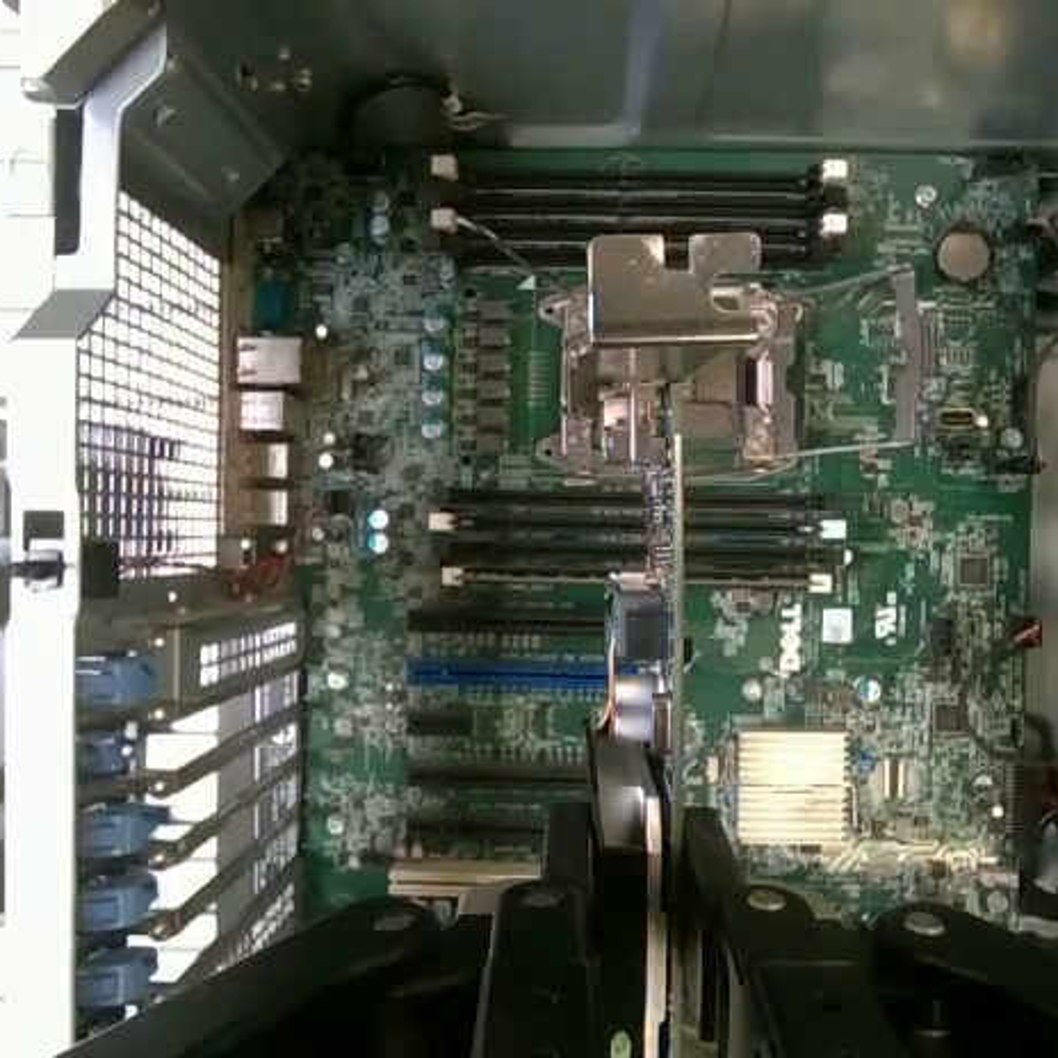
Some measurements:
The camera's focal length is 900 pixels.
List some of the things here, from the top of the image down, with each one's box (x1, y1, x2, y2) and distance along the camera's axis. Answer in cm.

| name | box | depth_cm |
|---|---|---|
| black cable | [335, 71, 456, 148] | 30.6 |
| green motherboard | [253, 150, 1037, 923] | 34.9 |
| silver heatsink | [736, 730, 851, 848] | 34.6 |

